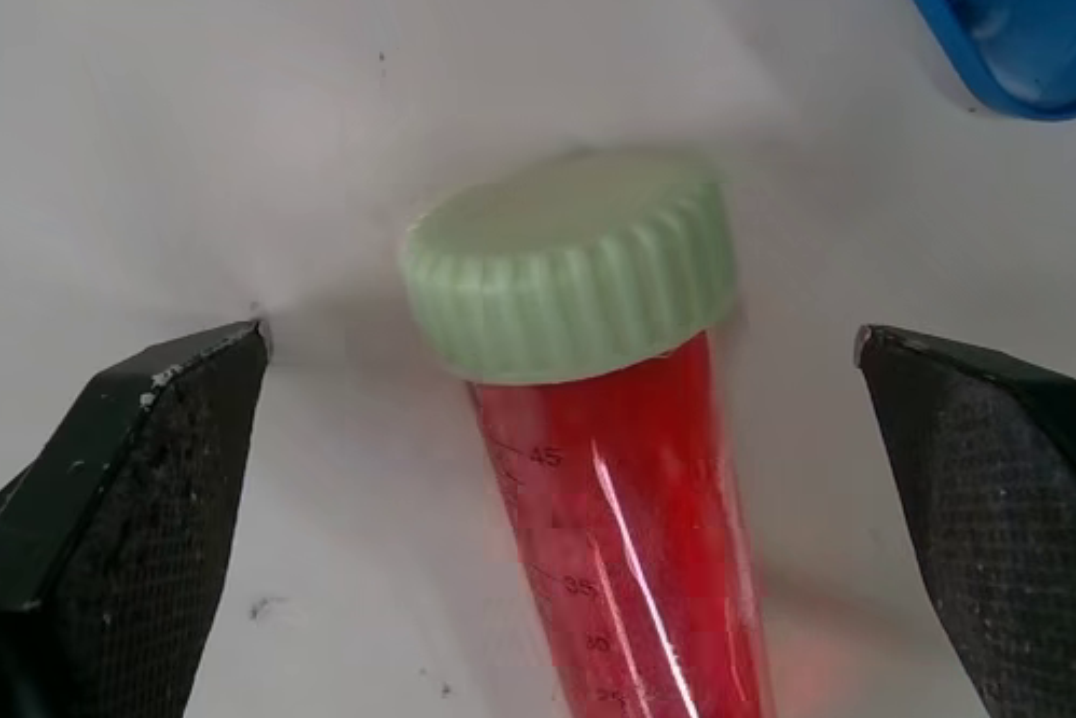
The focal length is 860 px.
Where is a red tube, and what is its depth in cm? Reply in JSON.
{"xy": [615, 471], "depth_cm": 9.1}
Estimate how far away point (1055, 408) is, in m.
0.069
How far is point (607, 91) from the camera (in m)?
0.099
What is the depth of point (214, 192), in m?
0.095
